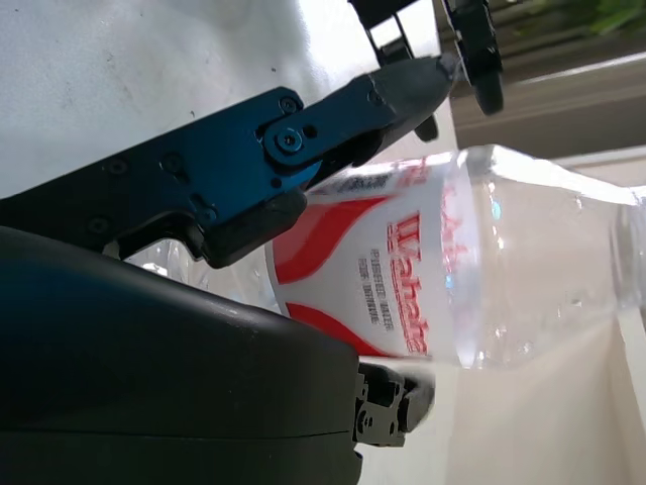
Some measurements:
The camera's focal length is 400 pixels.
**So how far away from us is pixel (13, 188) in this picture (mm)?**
105 mm

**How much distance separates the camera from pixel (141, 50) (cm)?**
14.1 cm

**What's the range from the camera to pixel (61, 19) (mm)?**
117 mm

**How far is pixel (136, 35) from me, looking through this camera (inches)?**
5.5 in

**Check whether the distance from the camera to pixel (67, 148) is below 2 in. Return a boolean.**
False

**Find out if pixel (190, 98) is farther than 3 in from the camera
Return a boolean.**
True

